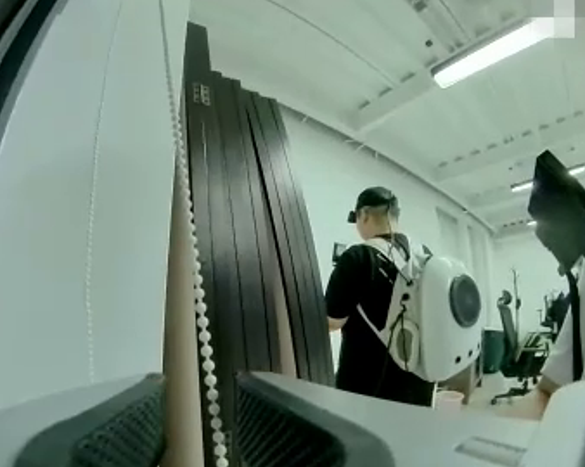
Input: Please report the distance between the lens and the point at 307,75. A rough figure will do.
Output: around 2072 mm
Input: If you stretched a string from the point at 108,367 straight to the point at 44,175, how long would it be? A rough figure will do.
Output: around 258 mm
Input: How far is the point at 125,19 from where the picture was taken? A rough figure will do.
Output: around 340 mm
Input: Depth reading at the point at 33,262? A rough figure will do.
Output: around 195 mm
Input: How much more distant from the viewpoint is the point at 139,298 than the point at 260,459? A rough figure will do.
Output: around 199 mm
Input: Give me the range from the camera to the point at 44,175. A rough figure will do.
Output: around 219 mm
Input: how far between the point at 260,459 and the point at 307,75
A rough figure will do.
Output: around 2430 mm
